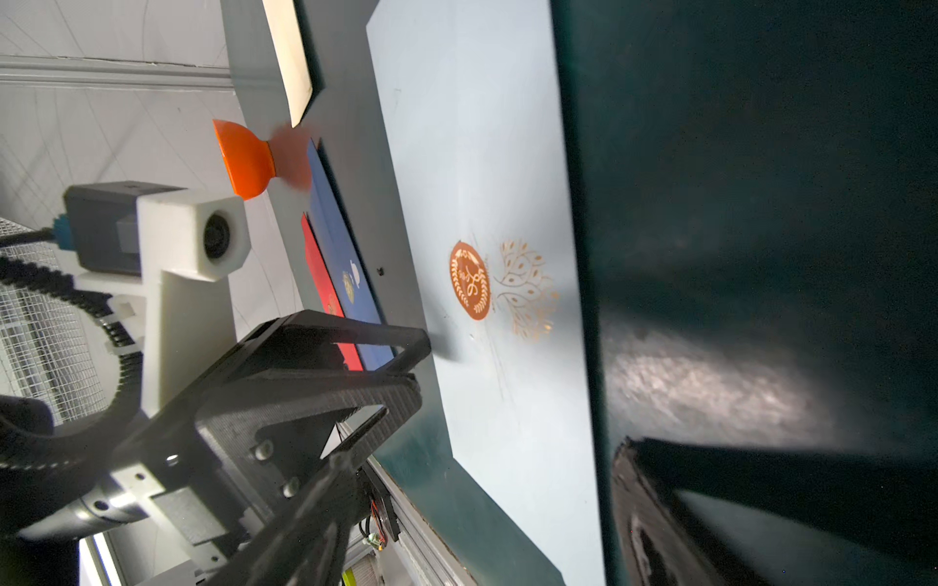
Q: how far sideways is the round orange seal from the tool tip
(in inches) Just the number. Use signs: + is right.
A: -0.2
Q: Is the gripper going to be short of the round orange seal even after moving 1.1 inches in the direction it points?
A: Yes
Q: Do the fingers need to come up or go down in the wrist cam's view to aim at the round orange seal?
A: up
